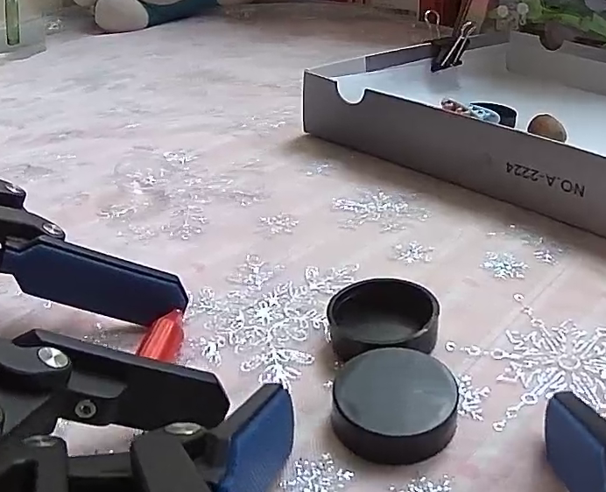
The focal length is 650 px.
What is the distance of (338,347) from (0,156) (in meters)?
0.27

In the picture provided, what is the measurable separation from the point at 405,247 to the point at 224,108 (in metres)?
0.20

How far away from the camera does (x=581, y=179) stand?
9.56 inches

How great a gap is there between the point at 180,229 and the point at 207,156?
3.04 inches

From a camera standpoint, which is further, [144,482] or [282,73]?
[282,73]

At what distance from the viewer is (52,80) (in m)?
0.51

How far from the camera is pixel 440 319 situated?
0.21 m

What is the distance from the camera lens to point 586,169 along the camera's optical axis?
239mm

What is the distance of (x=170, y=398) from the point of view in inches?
6.13

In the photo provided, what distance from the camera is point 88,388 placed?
142 mm

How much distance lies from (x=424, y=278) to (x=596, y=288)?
0.06 meters

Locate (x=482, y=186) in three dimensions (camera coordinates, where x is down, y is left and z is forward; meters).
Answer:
(-0.027, -0.079, 0.280)

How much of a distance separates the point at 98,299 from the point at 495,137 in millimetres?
173

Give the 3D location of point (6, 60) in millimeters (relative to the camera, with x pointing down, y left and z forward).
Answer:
(-180, 303, 589)

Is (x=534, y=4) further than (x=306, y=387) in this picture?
Yes

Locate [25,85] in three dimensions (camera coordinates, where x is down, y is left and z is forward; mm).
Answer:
(-131, 236, 501)

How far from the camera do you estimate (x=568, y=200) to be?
250mm

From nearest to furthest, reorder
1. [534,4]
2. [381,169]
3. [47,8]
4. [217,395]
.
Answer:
[217,395] → [381,169] → [534,4] → [47,8]

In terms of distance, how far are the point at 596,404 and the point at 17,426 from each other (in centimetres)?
14.8

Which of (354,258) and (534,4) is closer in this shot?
(354,258)

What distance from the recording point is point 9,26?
0.56 metres

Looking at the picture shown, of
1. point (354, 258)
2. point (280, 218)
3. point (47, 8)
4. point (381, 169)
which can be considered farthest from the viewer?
point (47, 8)

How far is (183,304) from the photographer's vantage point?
0.676 feet
